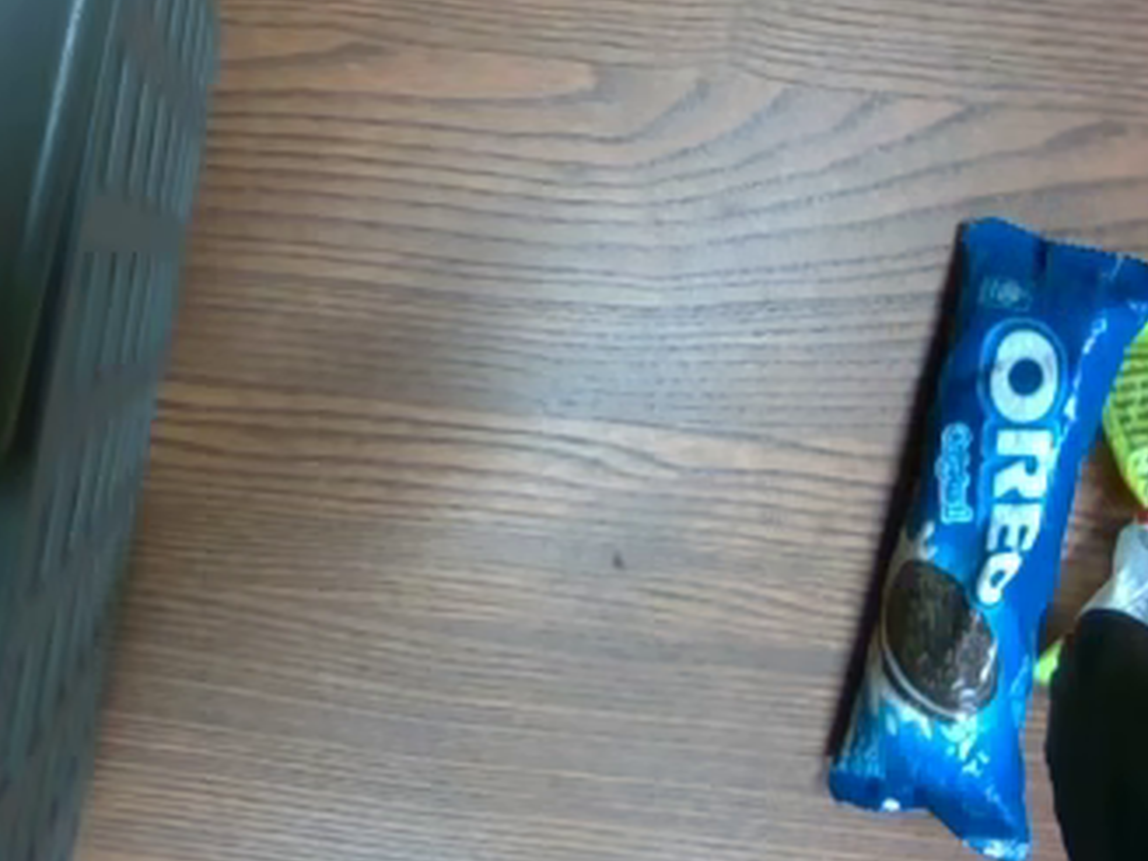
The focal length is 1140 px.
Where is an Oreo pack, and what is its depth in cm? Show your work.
Location: (1055, 299)
Endpoints: (928, 810), (1070, 247)
Size in the image = sqrt((1070 - 928)**2 + (810 - 247)**2) = 581 px
True size ~ 18.8 cm
Distance = focal length * true size / size in the image = 1140 * 18.8 / 581 = 36.9 cm
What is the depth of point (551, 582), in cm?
38.8
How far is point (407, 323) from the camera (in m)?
0.389
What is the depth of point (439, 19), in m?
0.392
